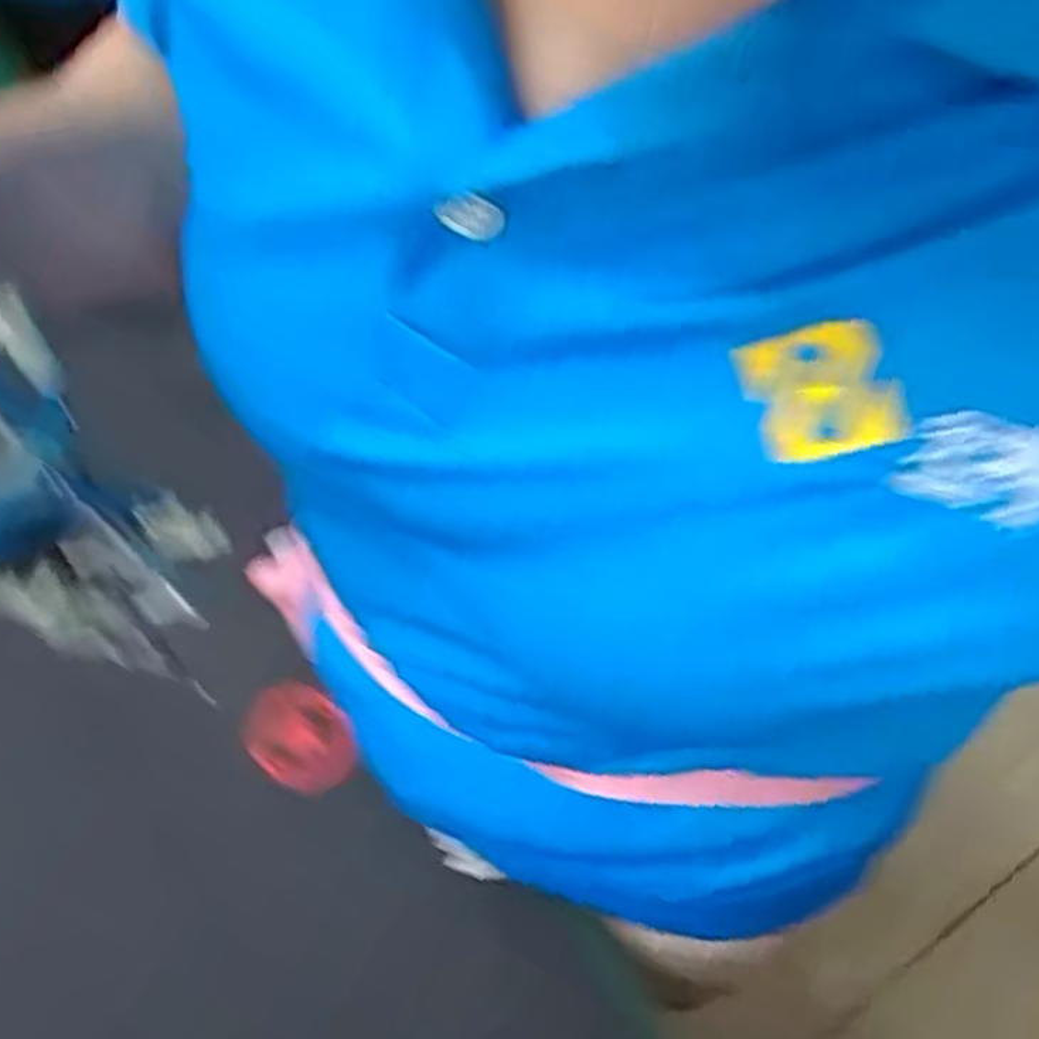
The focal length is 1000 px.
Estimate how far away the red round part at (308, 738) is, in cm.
52.3
